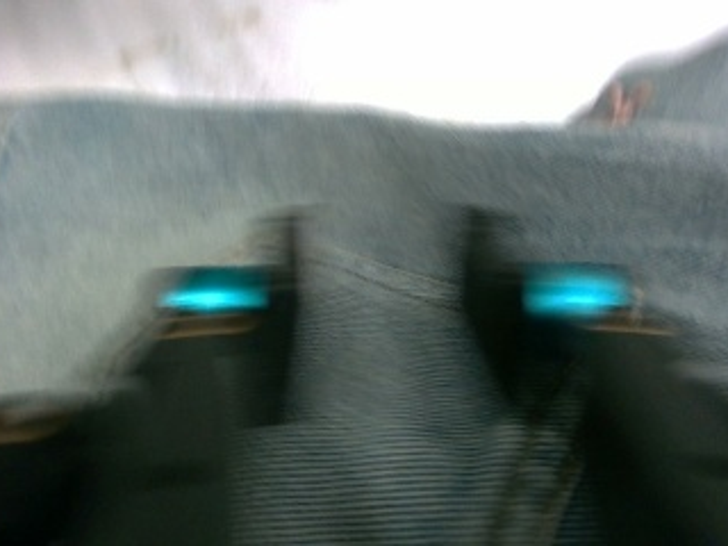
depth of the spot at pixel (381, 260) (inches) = 7.6
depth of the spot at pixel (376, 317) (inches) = 7.0
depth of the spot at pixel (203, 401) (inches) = 2.4
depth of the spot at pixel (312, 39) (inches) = 10.3
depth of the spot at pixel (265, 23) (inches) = 10.5
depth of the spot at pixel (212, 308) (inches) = 3.3
